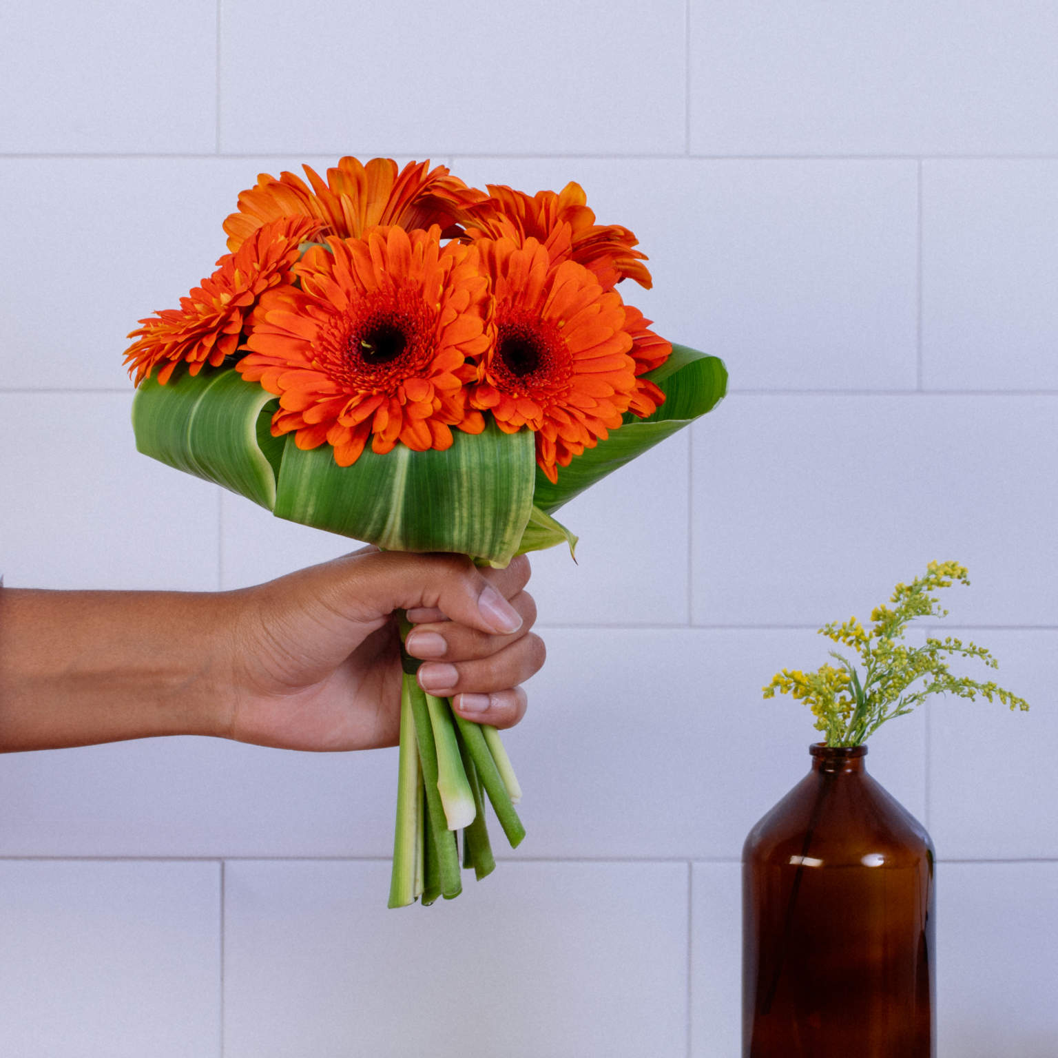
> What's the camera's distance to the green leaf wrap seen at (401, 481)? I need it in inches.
It's 19.6 in away.
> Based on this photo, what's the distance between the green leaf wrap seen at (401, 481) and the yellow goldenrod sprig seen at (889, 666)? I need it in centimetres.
Roughly 24.1 cm in a straight line.
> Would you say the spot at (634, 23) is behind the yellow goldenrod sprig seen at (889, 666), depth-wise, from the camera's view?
Yep
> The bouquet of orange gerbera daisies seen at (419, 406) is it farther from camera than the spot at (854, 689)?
Nope
